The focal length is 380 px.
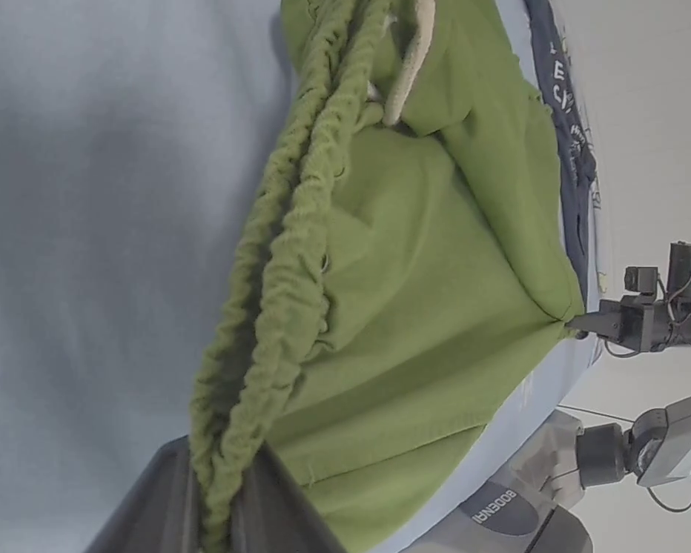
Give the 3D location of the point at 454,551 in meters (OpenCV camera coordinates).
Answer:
(0.088, 0.190, 0.248)

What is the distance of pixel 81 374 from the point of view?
0.279 feet

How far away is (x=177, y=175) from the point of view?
0.108 meters

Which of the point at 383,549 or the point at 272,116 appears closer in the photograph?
the point at 272,116

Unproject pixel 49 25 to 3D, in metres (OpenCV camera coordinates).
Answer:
(-0.079, -0.074, 0.073)

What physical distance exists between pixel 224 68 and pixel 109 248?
3.09 inches

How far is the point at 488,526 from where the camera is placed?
0.282 metres

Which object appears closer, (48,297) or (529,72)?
(48,297)

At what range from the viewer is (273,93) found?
0.140 meters

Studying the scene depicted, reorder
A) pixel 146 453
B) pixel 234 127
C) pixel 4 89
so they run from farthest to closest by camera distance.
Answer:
pixel 234 127, pixel 146 453, pixel 4 89

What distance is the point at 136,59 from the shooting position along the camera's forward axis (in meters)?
0.096

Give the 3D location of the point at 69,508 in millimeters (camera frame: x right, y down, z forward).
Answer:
(-72, 70, 81)

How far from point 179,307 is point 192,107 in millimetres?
66

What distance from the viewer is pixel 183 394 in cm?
10.9

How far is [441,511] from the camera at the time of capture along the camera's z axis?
0.273 m

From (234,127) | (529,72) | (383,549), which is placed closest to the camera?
(234,127)

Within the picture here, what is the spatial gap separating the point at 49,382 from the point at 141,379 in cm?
2.7

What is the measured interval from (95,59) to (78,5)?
2.0 cm

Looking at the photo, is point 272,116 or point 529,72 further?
point 529,72

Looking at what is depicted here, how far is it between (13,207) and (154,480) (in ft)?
0.247

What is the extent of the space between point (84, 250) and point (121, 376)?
0.124 feet

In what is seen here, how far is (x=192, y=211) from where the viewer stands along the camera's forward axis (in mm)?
112

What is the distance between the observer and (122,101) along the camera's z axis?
0.306ft
